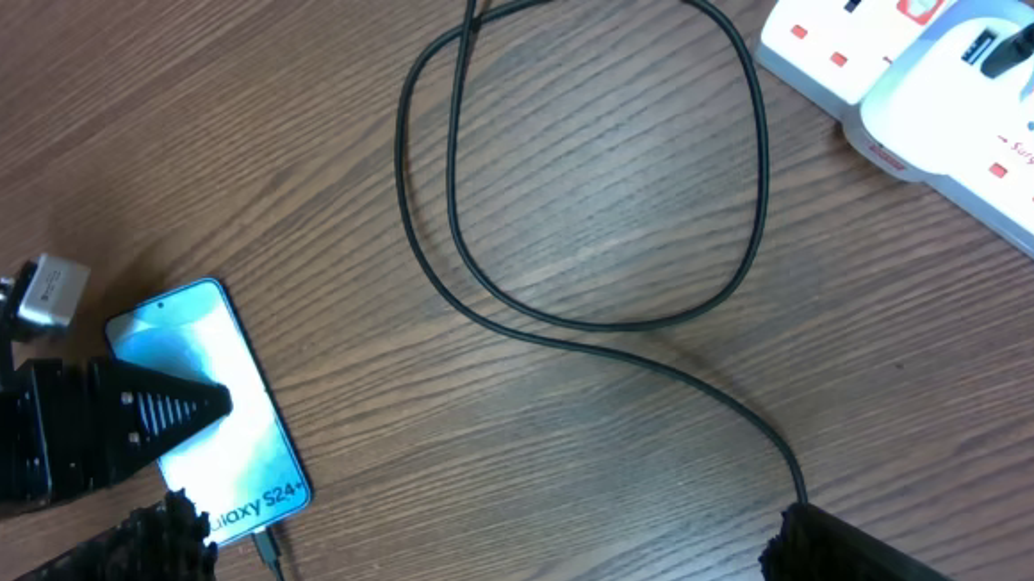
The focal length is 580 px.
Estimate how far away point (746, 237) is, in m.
0.306
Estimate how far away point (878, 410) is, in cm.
30.0
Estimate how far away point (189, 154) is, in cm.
37.2
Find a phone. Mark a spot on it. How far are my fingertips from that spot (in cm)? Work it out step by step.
Where the fingertips would meet: at (497, 531), depth ≈ 9.5 cm
Phone: at (232, 466), depth ≈ 37.9 cm
Forward = object depth - fingertip depth = 37.9 - 9.5 = 28.4 cm
Right of the fingertips ≈ -17.5 cm
Down from the fingertips ≈ 6.2 cm
Distance = √(forward² + right² + down²) = √(28.4² + (-17.5)² + 6.2²) = 33.9 cm
